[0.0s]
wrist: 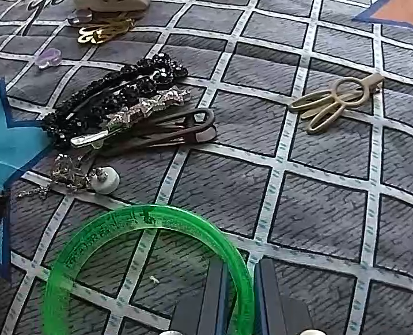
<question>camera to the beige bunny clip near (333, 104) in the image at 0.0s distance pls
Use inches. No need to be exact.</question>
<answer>7</answer>
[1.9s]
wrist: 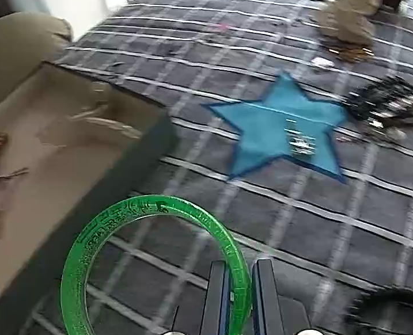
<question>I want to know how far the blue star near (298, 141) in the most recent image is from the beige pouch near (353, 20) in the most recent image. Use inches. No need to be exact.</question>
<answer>7</answer>
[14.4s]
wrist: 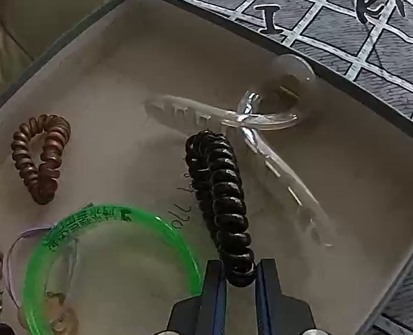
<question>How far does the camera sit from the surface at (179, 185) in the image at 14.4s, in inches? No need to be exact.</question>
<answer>6</answer>
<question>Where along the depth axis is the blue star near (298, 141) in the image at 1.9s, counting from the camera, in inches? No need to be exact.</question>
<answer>11</answer>
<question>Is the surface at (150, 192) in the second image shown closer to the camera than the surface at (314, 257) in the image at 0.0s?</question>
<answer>No</answer>
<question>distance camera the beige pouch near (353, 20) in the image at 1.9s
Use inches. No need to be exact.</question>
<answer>13</answer>
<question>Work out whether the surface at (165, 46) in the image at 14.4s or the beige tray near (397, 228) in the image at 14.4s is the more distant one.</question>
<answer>surface at (165, 46) in the image at 14.4s</answer>
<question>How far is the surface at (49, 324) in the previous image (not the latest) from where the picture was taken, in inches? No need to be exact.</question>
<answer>8</answer>
